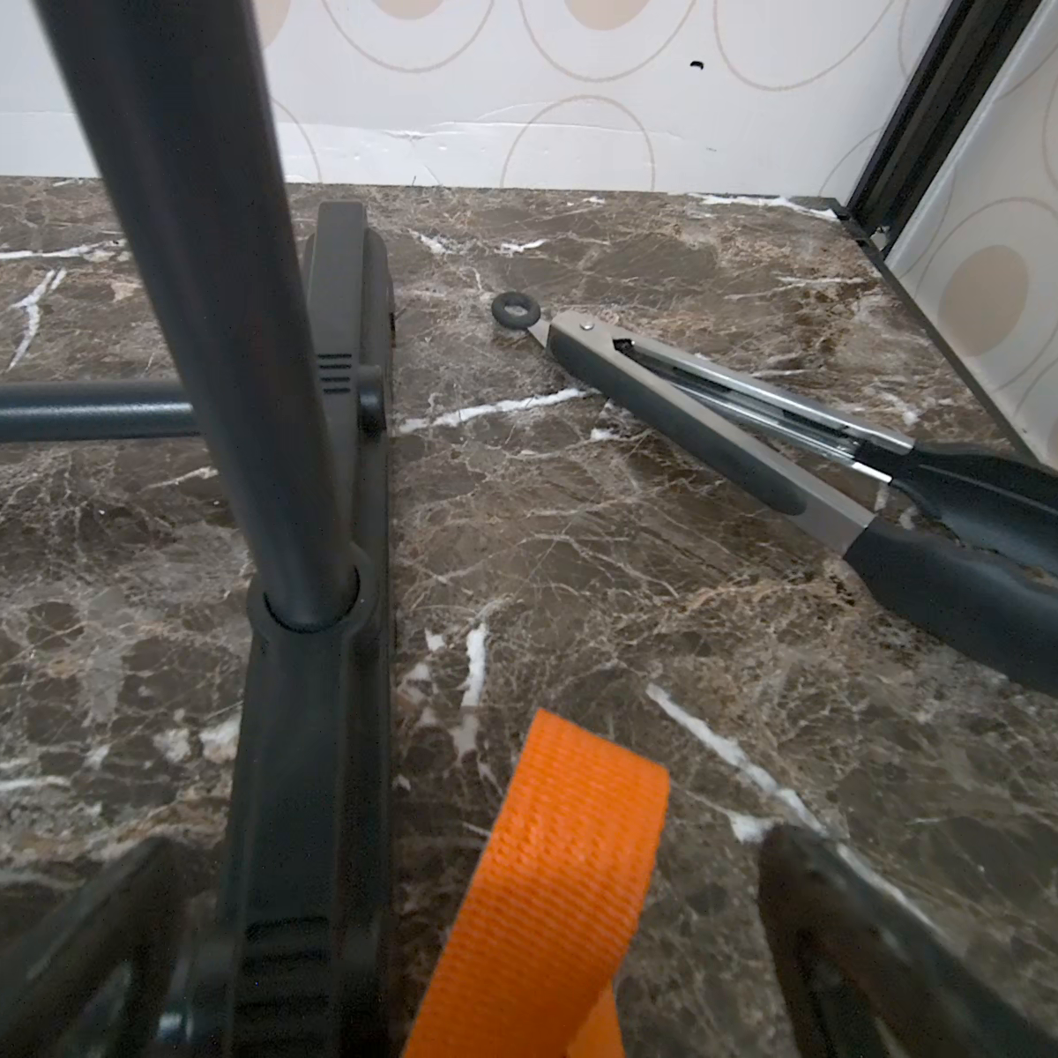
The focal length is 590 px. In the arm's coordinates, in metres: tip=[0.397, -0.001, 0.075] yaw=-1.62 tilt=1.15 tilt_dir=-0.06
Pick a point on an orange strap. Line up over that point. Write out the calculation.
Orange strap: at (553, 878)
Going straight down, the gripper lands at: (474, 862)
Offset right in the picture ≈ 0.012 m
Offset up in the picture ≈ -0.002 m
Picture right, in the arm's axes = (cos(yaw), sin(yaw)) = (cos(-1.62), sin(-1.62)) = (-0.049, -0.999)
Picture up, in the arm's axes = (-sin(yaw), cos(yaw)) = (0.999, -0.049)
Move = offset right · picture right + offset up · picture up = 0.012 · (-0.049, -0.999) + (-0.002) · (0.999, -0.049) = (-0.003, -0.012) m
Target = tip + move = (0.397, -0.001) + (-0.003, -0.012) = (0.394, -0.013) m
Distance to move = √((-0.003)² + (-0.012)²) = 0.012 m
Lined up before moving (within 0.02 m)? 0.012 < 0.02, so yes
